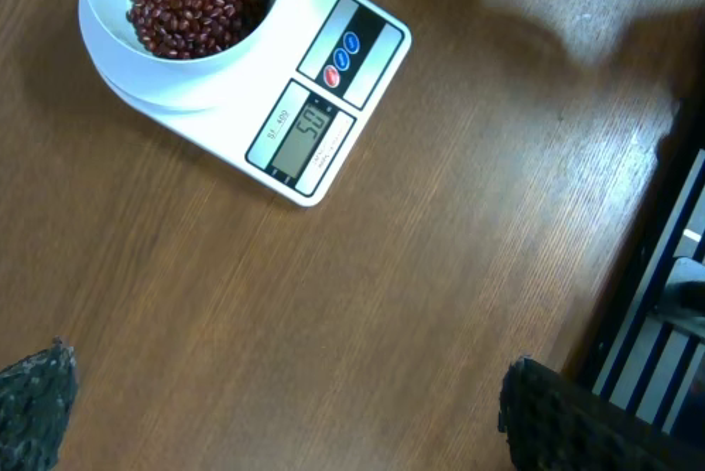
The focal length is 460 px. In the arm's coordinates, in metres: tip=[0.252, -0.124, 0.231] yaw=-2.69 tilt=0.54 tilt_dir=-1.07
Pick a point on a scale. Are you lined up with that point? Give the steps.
Scale: pixel (274, 108)
Spot straight below the gripper: (303, 292)
Error right in the picture ≈ -0.021 m
Error up in the picture ≈ 0.130 m
Picture right, in the arm's axes = (cos(yaw), sin(yaw)) = (cos(-2.69), sin(-2.69)) = (-0.900, -0.436)
Picture up, in the arm's axes = (-sin(yaw), cos(yaw)) = (0.436, -0.900)
Move = error right × picture right + error up × picture up = -0.021 × (-0.900, -0.436) + 0.130 × (0.436, -0.900) = (0.076, -0.108) m
Target = tip + move = (0.252, -0.124) + (0.076, -0.108) = (0.328, -0.232) m
Distance to move = √(0.076² + (-0.108)²) = 0.132 m
Lined up (within 0.02 m)? 0.132 ≥ 0.02, so no
